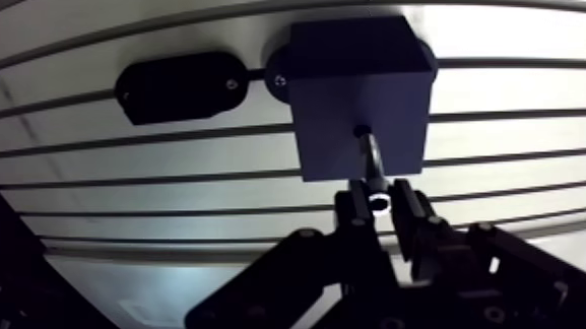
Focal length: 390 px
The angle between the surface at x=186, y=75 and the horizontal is 29 degrees.
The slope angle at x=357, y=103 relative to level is 1 degree.
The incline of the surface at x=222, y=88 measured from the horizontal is 15 degrees.
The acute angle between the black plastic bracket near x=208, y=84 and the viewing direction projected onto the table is 82 degrees.
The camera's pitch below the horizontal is 45 degrees.
